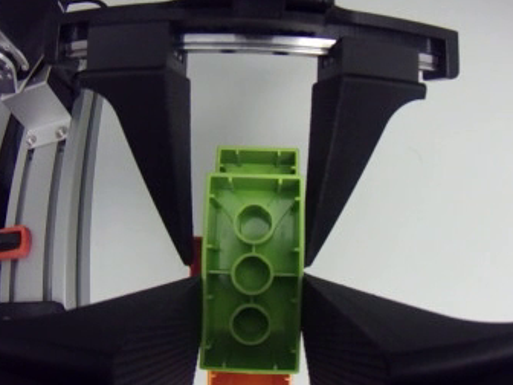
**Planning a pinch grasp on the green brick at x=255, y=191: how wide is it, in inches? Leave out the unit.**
1.3

